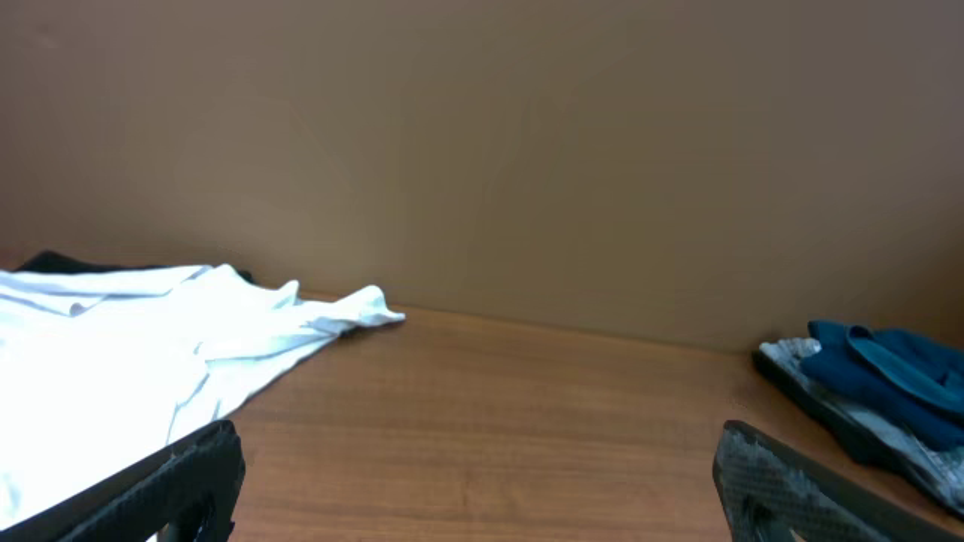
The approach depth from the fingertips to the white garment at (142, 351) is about 26.9 cm.
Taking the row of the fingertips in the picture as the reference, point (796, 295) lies above it.
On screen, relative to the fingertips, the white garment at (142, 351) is higher.
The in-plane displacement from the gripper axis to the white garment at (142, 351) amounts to 29.0 cm to the left and 17.1 cm down.
